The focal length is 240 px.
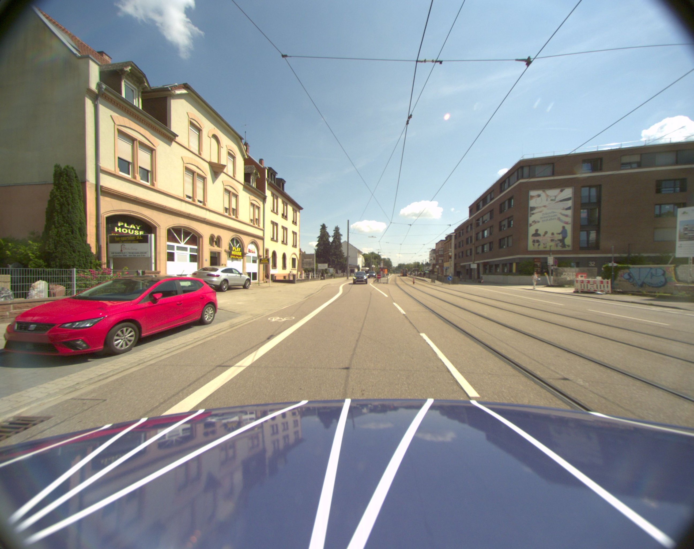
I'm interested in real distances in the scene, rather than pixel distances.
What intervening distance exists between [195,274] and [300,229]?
81.3 ft

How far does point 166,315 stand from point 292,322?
359 cm

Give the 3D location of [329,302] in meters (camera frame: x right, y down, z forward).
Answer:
(-1.05, 1.40, 13.65)

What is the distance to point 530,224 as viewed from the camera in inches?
1331

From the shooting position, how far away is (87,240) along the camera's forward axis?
1045 cm

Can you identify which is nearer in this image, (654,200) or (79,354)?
(79,354)

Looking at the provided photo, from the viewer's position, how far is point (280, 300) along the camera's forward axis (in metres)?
14.1

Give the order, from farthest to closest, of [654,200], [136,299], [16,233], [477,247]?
[477,247] → [654,200] → [16,233] → [136,299]

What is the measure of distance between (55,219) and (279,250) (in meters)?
21.2

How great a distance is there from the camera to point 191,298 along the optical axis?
666cm

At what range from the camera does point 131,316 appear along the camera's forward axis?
492cm

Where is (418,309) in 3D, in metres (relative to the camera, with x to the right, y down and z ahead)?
(2.98, 1.36, 10.40)

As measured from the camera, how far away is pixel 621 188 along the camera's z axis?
1216 inches

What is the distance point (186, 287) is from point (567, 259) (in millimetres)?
41510

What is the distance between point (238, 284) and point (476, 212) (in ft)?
173

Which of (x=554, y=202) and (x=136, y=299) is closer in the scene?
(x=136, y=299)

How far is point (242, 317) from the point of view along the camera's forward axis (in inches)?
353

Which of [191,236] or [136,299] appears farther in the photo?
[191,236]

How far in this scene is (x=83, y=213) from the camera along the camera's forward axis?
10.3 m

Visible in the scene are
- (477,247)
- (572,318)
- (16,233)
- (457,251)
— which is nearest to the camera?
(572,318)

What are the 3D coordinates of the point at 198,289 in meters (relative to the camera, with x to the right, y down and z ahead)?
(-4.32, 0.36, 7.04)

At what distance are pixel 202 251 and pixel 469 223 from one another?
5787cm

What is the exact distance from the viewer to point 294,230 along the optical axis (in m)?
35.5
